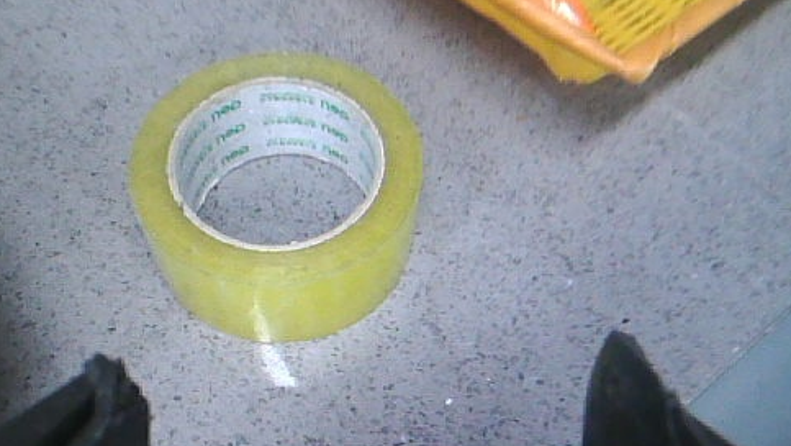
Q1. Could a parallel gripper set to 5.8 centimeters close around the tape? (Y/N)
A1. N

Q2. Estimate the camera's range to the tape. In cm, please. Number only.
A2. 33.4

